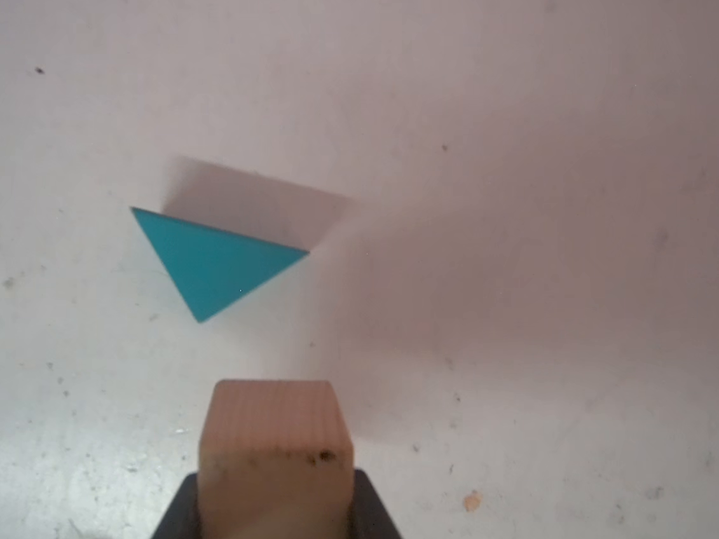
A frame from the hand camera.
Distance of the surface at (601, 127) relative to the teal wedge @ (214, 260) (meters)? Format: JSON -> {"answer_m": 0.149}
Distance of the plain wood block @ (274, 438) relative to the surface at (609, 344) (meters)? Format: JSON -> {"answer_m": 0.145}
Distance of the surface at (287, 523) relative to the surface at (93, 61) (meters)? Format: JSON -> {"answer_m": 0.158}
Distance of the surface at (168, 402) relative to the surface at (526, 260) (meters)? Format: JSON -> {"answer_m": 0.142}
Estimate depth: the plain wood block @ (274, 438). (in meters) Format: JSON -> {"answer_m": 0.080}
What distance separates the surface at (287, 523) from the camera (meters)? Format: JSON -> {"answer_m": 0.080}
